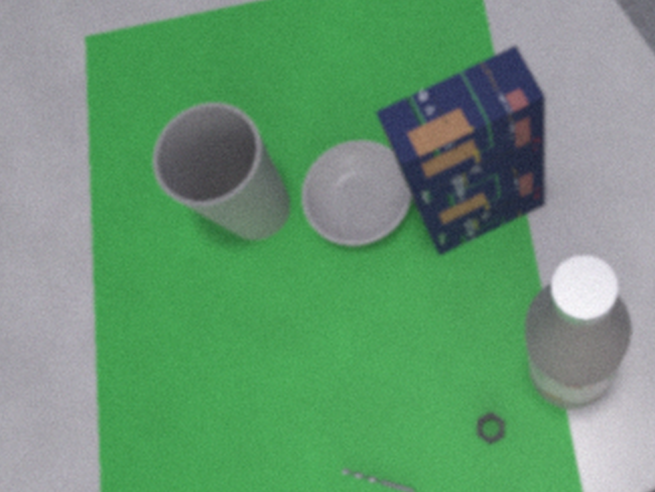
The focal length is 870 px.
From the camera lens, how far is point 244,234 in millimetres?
676

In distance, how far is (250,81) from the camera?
0.74 m

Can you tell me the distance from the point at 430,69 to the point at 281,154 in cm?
13.9

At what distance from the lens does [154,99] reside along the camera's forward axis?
0.75m

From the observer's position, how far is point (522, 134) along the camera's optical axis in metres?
0.51

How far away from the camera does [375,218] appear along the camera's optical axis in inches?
26.37

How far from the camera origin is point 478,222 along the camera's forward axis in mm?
620

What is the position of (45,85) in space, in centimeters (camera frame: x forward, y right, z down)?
(78.2, -23.8, -13.7)

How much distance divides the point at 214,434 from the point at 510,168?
0.960 ft

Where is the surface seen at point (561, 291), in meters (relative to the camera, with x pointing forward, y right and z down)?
(0.393, 0.108, 0.021)

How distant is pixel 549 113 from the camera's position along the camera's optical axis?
0.67 meters

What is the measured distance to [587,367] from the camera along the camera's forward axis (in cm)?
45.7

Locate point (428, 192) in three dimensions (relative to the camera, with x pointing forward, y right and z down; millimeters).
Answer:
(535, 63, -33)

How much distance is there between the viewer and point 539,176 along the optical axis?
584 mm

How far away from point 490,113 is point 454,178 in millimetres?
62
